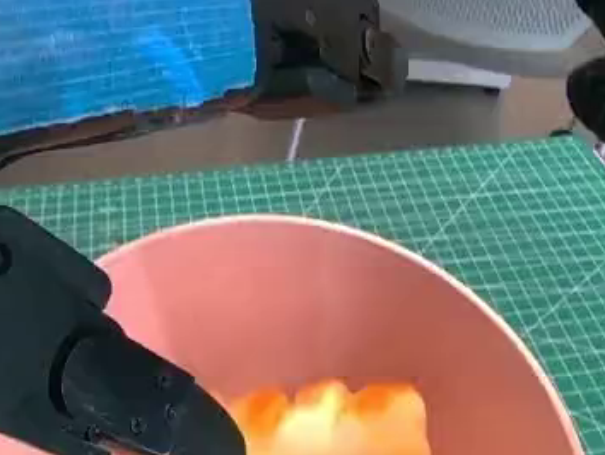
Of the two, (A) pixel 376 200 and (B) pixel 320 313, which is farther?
(A) pixel 376 200

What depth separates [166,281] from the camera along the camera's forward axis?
266mm

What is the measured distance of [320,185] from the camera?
434 millimetres

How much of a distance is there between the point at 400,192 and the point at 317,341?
0.546 ft

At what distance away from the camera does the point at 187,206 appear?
41.4 centimetres

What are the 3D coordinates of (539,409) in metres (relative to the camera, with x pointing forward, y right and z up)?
(0.237, 0.081, -0.063)

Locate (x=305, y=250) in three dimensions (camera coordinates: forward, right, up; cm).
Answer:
(28.5, 0.1, -1.0)

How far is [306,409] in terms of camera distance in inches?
10.25

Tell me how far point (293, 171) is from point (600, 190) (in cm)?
20.0

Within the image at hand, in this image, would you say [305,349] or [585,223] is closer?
[305,349]

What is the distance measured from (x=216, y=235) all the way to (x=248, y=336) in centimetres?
5.0

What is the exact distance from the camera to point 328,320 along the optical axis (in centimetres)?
29.3

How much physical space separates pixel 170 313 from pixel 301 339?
61 millimetres

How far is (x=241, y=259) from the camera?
0.279m

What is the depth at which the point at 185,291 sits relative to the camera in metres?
0.272

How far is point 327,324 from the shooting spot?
0.294 meters

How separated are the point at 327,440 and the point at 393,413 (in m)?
0.029

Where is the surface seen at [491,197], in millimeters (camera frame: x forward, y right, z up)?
(436, 120, 19)

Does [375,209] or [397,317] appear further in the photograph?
[375,209]

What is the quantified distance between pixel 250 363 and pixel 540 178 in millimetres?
256

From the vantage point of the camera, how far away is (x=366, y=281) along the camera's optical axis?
0.935ft
